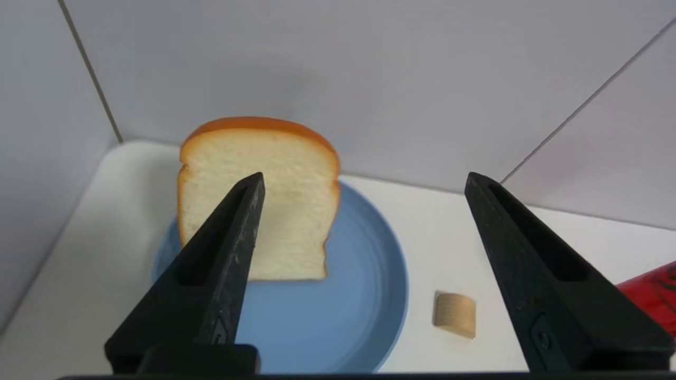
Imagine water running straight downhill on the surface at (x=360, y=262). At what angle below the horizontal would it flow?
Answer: 8°
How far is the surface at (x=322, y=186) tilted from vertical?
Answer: 20°
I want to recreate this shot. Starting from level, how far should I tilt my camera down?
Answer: 52°
